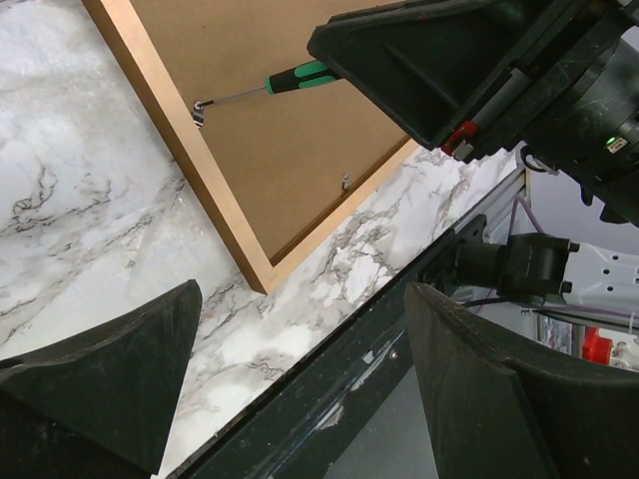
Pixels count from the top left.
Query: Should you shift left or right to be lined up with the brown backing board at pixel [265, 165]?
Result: left
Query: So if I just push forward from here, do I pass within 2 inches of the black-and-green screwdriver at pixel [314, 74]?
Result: yes
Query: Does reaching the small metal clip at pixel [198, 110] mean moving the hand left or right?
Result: left
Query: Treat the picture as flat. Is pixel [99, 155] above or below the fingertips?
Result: above
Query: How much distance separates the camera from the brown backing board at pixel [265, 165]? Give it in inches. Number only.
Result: 11.4
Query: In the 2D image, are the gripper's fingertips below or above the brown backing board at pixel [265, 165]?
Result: below
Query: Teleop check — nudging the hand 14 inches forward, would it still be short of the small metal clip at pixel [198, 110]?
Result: no
